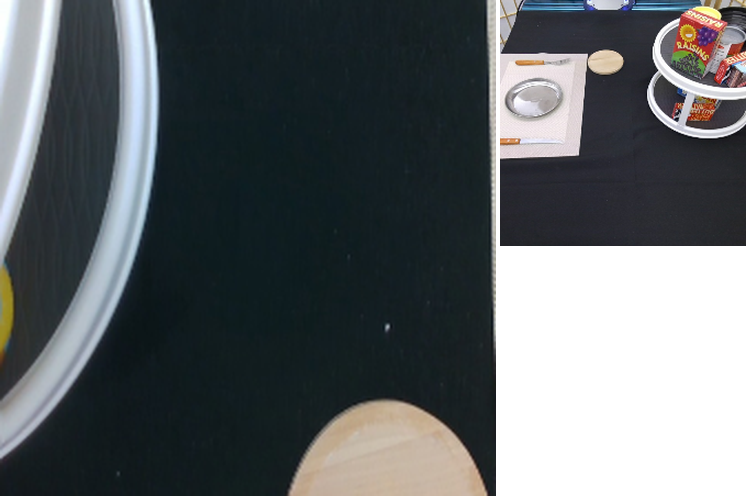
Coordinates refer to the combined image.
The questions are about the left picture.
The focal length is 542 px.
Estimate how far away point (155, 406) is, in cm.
32.5
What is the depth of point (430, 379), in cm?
32.6
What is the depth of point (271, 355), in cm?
32.6
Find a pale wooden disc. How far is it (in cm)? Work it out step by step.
Position in the image: (388, 455)
Edge pixels: (309, 448), (465, 448)
Size in pixels = 465 - 309 = 156 px
True size ≈ 9.2 cm
Distance from the camera = focal length * true size / size in pixels = 542 * 9.2 / 156 = 32.0 cm
